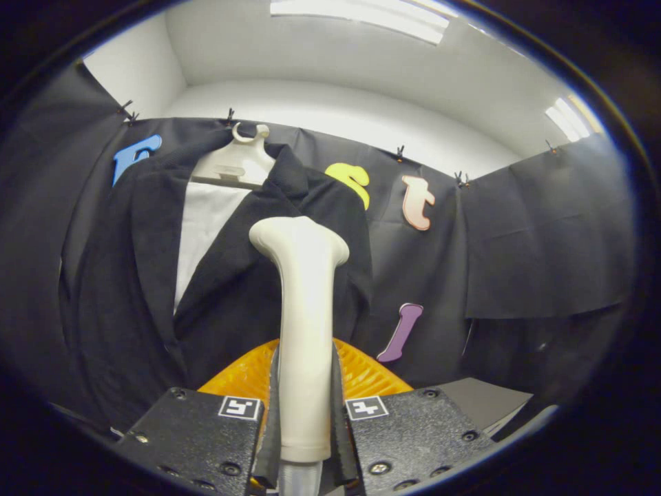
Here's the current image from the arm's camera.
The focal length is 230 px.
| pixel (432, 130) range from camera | 1.39 metres |
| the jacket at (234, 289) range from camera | 0.21 metres |
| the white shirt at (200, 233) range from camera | 0.23 metres |
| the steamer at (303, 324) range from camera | 0.12 metres |
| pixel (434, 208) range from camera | 0.93 metres |
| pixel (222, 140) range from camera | 0.30 metres |
